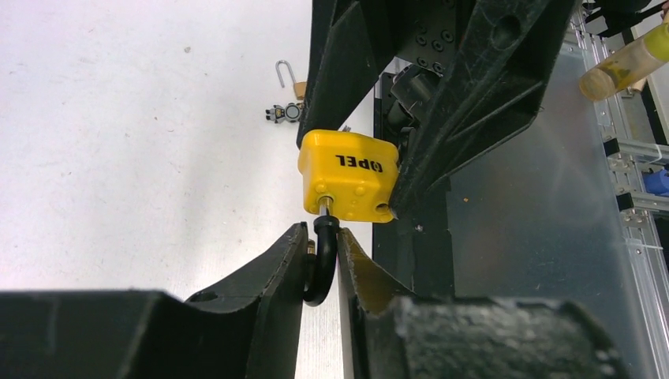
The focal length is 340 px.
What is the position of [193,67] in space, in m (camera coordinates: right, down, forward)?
(-0.221, -0.201, 0.541)

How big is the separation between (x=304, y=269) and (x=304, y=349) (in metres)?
0.37

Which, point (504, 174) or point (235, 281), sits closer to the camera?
point (235, 281)

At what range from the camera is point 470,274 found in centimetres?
54.1

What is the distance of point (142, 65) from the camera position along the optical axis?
0.52 m

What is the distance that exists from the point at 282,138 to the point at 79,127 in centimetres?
28.3

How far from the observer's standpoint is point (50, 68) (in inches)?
19.18

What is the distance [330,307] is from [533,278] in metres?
0.35

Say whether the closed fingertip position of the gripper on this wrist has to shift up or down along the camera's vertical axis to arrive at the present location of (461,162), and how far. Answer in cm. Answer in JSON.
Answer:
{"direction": "up", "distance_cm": 3.1}

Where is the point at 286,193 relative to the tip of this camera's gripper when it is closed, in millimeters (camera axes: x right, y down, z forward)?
(-63, -17, 363)

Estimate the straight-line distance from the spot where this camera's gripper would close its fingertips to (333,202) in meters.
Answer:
0.01

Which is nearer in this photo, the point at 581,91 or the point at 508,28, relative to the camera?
the point at 508,28

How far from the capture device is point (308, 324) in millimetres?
462

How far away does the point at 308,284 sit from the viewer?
129 millimetres

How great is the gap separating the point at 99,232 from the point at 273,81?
1.107 feet

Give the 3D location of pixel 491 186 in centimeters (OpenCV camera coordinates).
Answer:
(28.3, -1.3, 60.8)

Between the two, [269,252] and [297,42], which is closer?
[269,252]

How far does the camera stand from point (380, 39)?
17.4cm

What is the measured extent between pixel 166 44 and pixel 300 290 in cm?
56.5

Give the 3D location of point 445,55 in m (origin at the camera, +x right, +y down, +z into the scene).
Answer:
(0.055, -0.068, 0.167)

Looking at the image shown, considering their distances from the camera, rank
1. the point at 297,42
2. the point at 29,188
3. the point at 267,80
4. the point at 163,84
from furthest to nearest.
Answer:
the point at 297,42, the point at 267,80, the point at 163,84, the point at 29,188

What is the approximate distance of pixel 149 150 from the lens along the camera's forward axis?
0.48 metres

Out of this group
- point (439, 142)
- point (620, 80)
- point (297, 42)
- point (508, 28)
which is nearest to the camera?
point (508, 28)

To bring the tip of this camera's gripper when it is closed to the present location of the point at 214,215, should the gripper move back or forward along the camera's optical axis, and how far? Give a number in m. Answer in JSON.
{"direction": "forward", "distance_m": 0.329}

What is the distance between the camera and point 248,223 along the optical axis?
48.5 centimetres

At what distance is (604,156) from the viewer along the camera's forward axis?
70.1cm

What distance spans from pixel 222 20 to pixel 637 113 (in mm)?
2492
